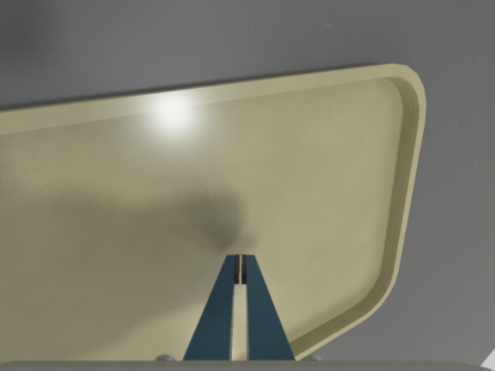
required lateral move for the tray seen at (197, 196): Left
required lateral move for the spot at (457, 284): Right
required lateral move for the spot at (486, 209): Right
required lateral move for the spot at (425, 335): Right
